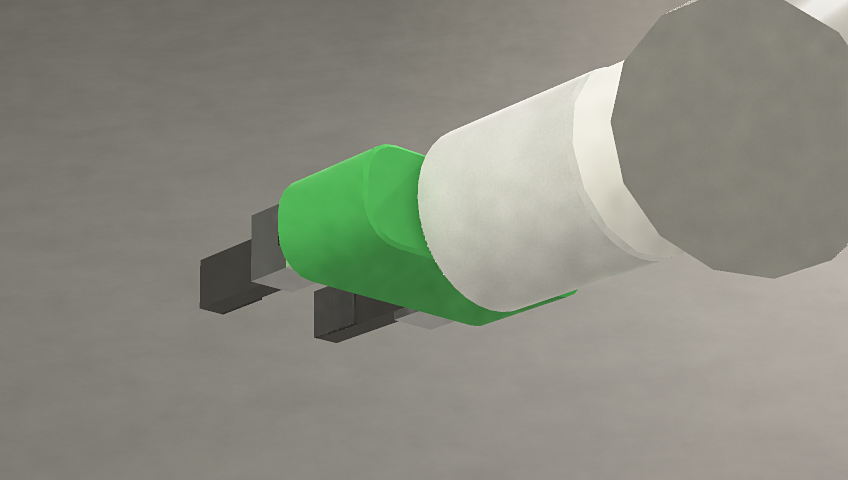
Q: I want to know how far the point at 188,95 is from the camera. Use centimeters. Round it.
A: about 221 centimetres
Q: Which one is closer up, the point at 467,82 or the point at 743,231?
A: the point at 743,231
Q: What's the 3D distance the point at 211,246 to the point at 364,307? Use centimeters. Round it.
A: about 87 centimetres
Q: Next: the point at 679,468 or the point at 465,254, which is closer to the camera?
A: the point at 465,254
